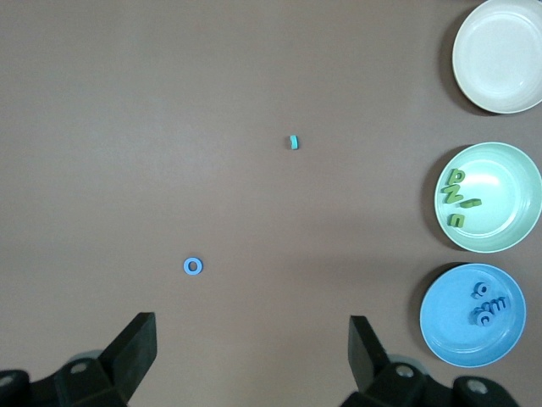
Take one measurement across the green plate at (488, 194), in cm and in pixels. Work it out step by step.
Actual span ≈ 19.7 cm
Edges: (488, 142), (488, 252)
Apparent span = 252 - 142 = 110 px
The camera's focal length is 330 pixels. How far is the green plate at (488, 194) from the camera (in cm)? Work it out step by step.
Depth = focal length · actual span / apparent span = 330 · 19.7 / 110 = 59.1 cm
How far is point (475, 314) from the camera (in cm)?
61.3
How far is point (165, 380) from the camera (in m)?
0.61
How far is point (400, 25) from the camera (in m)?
0.58
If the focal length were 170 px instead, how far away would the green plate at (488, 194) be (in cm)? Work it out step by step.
Depth = focal length · actual span / apparent span = 170 · 19.7 / 110 = 30.4 cm
